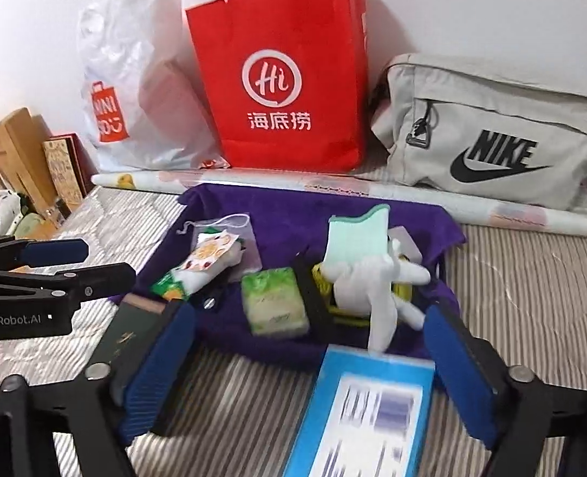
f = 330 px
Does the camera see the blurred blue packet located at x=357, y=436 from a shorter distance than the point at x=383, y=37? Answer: yes
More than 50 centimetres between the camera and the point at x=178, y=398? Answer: no
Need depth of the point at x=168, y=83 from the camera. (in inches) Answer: around 17.6 inches
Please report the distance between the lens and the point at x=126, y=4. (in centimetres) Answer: around 35.2 centimetres
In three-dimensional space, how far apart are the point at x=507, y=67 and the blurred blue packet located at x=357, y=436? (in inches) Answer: around 17.9 inches
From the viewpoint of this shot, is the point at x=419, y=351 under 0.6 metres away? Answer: yes
